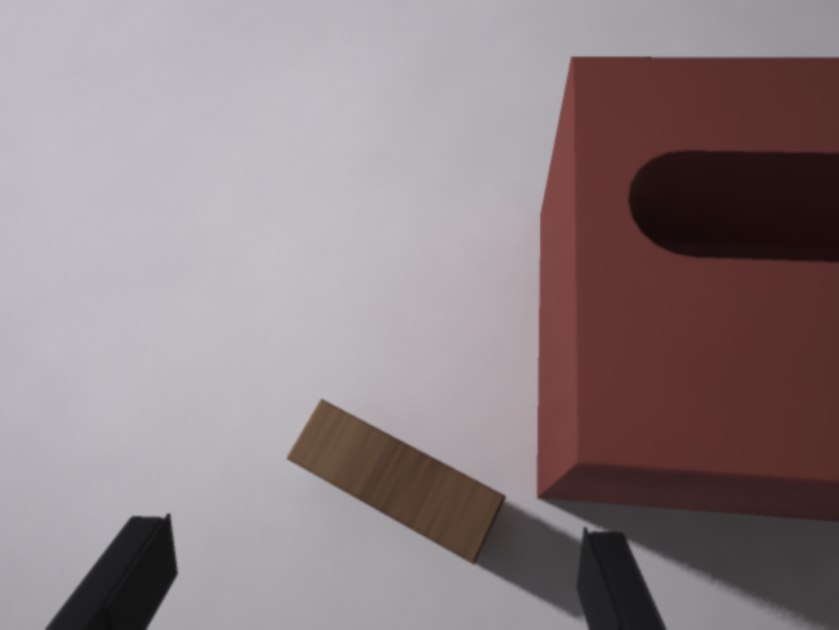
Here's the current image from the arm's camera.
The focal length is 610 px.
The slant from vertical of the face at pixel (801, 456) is 90 deg.
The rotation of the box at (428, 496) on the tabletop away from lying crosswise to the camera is 28 deg.
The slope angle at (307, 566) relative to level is 0 deg.
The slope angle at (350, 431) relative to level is 0 deg.
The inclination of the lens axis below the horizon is 68 deg.
